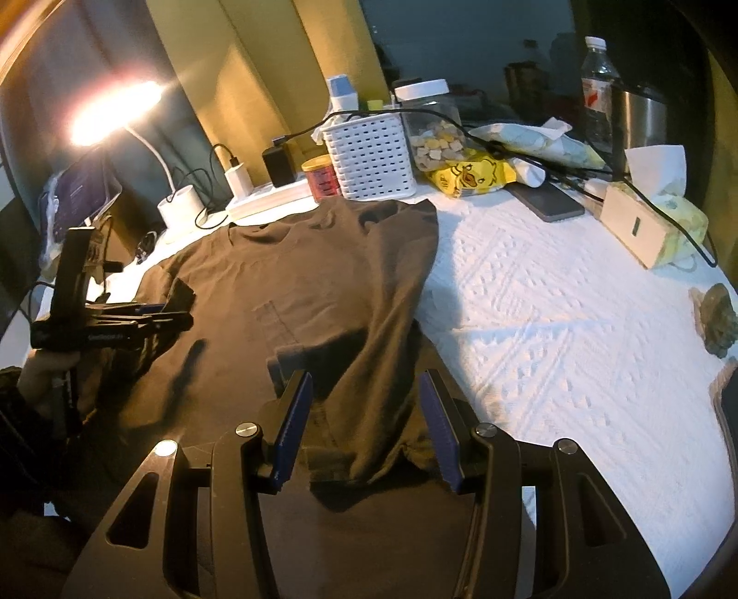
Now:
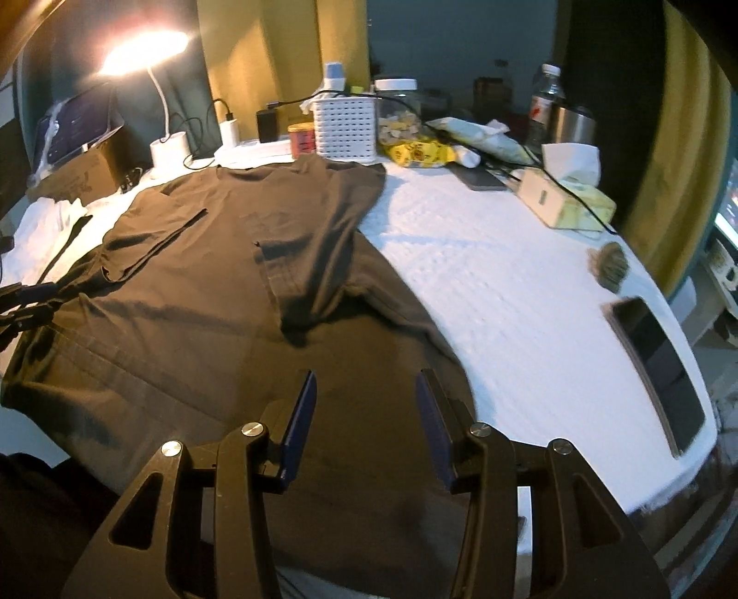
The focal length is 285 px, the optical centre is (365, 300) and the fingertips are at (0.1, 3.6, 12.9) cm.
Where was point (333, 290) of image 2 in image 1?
[385, 449]
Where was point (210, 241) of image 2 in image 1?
[223, 346]
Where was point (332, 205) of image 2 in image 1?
[373, 278]
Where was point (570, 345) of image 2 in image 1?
[678, 467]
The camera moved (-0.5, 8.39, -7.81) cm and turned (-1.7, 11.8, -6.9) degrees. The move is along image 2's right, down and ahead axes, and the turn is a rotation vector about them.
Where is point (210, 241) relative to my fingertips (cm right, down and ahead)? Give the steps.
Same point in image 1: (223, 346)
Lens distortion: too large to triangulate
Depth by eye ≈ 27.5 cm
Right of the camera ≈ -17.0 cm
Down from the camera ≈ -6.5 cm
From the fingertips = (right, down, depth) − fingertips = (-17.0, -6.5, 27.5) − (0.1, 3.6, 12.9) = (-17.1, -10.1, 14.6) cm
Between the fingers? no
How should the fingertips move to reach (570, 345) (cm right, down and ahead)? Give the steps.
Same point in image 1: (678, 467)
Lens distortion: too large to triangulate
Depth by eye ≈ 17.9 cm
Right of the camera ≈ 16.1 cm
Down from the camera ≈ 3.6 cm
From the fingertips = (right, down, depth) − fingertips = (16.1, 3.6, 17.9) − (0.1, 3.6, 12.9) = (16.0, 0.0, 5.0) cm
Between the fingers? no
